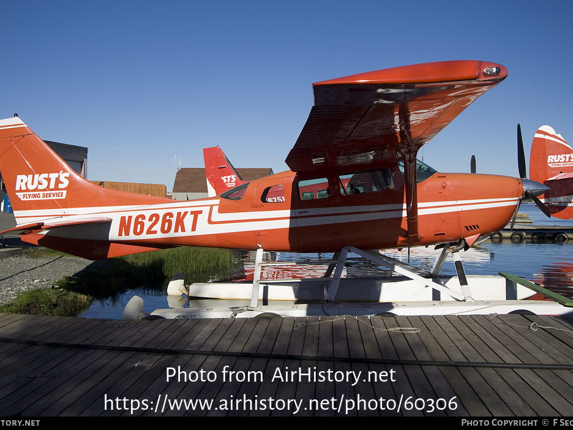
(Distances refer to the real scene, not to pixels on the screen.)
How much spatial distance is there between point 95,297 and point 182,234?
484 centimetres

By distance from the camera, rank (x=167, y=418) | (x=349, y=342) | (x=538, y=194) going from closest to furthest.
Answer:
(x=167, y=418)
(x=349, y=342)
(x=538, y=194)

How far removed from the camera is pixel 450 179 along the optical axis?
255 inches

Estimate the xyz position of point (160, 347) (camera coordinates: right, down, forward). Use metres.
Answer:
(-1.25, 1.31, 3.99)

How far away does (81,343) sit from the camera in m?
4.20

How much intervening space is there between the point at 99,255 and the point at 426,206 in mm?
5648

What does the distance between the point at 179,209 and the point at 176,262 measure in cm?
802

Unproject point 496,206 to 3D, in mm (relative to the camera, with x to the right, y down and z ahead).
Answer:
(3272, -129, 6383)

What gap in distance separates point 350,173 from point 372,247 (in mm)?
1290

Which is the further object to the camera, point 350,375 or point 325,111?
point 325,111

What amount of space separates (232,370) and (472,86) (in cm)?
333

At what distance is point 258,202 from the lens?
671cm

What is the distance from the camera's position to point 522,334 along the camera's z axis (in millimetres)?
4253

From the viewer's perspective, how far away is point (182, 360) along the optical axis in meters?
3.67

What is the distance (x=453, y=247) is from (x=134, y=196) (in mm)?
5594

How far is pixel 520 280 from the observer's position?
7.24m

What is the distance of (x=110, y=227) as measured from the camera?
7.07m

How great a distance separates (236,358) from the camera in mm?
3699

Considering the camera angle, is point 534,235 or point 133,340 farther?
point 534,235

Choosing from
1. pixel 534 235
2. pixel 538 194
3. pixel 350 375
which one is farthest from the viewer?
pixel 534 235

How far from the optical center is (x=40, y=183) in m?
7.16

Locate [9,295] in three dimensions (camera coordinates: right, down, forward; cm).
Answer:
(-565, 164, 819)

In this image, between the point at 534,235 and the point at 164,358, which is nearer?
the point at 164,358
